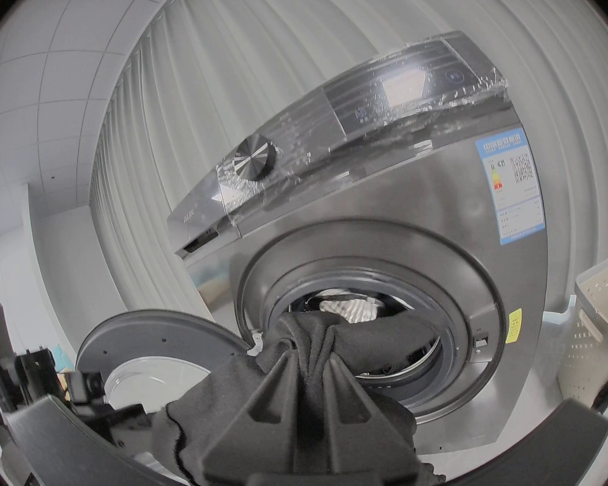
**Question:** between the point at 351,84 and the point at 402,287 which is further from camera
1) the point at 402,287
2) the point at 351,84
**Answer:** 1

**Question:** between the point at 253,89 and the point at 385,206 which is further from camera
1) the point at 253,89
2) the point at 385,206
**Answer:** 1

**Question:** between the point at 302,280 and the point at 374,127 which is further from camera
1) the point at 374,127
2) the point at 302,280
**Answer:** 2

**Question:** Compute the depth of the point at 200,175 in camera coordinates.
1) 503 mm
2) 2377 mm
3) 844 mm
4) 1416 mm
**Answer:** 3

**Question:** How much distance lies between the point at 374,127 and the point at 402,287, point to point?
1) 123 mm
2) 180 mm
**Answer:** 2

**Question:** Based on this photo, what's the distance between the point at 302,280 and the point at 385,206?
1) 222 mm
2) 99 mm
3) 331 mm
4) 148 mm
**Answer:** 4

